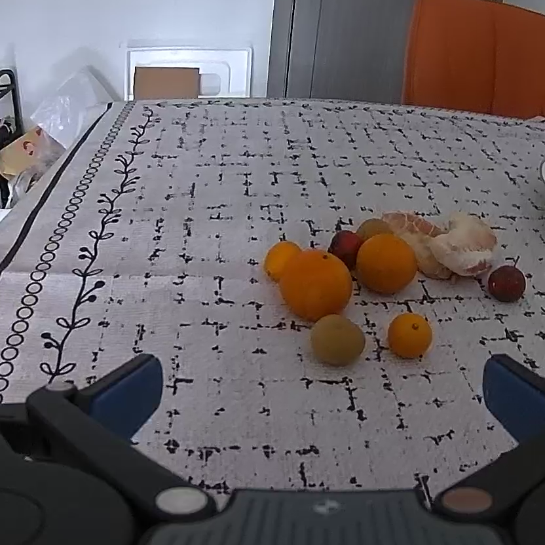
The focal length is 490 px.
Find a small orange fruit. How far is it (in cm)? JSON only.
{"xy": [408, 333], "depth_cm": 25.8}
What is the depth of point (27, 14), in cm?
140.9
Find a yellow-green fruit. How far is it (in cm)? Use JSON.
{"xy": [338, 342], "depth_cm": 24.7}
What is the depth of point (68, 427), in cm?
7.3
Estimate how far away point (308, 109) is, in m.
0.58
